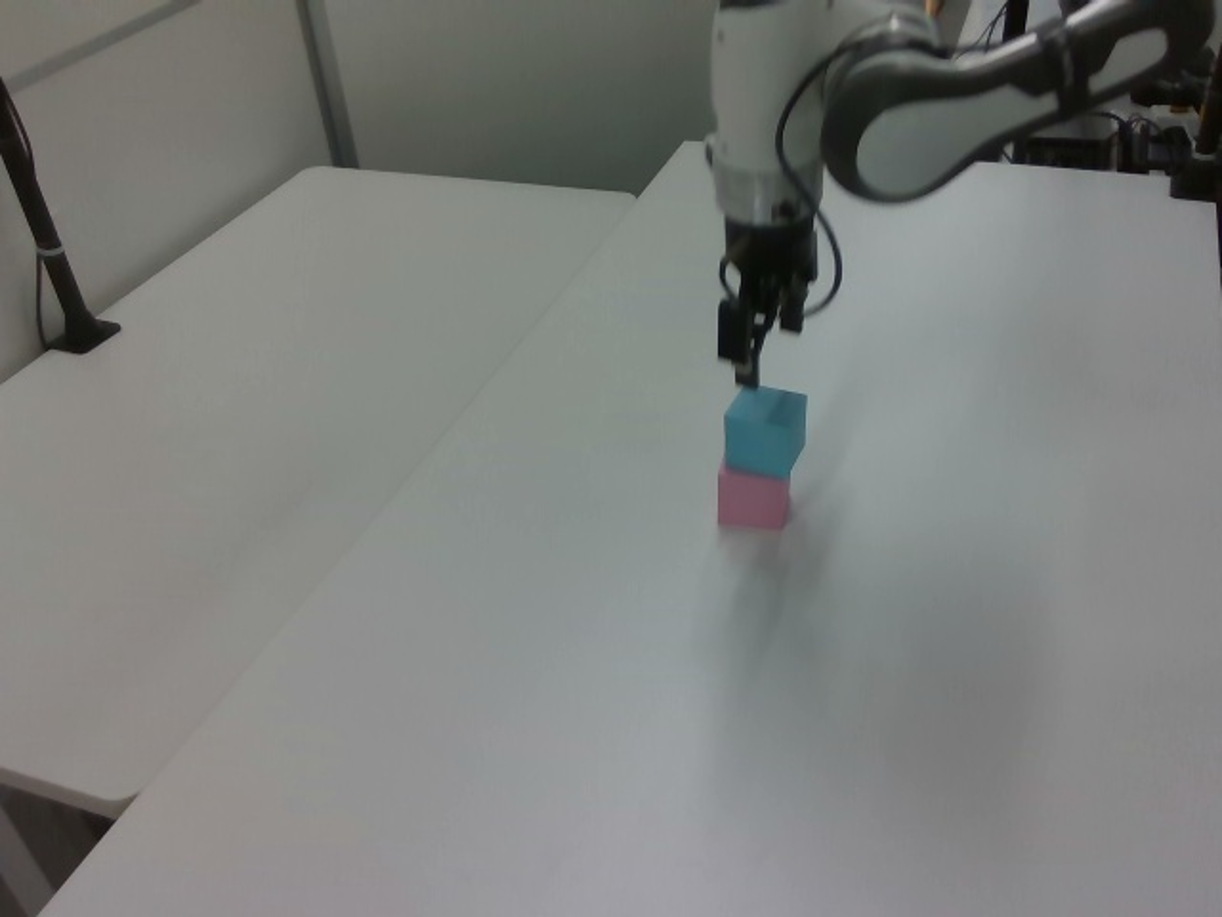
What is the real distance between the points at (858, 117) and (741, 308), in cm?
22.0
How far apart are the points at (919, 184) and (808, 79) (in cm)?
12.3
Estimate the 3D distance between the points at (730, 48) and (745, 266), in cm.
19.0
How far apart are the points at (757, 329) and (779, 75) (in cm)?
23.2
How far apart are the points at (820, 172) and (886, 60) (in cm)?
14.0
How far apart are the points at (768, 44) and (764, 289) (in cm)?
21.8
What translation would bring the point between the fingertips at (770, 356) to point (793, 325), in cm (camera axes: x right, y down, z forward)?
2.4, -3.1, 2.1
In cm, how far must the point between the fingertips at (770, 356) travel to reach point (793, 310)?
5.0
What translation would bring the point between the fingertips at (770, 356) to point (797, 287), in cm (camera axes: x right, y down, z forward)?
1.8, -5.8, -3.9
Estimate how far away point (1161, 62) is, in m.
0.765
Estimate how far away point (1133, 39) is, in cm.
75.2
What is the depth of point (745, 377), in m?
1.031
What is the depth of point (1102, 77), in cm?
76.7
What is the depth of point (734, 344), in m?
1.013
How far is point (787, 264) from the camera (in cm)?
96.6
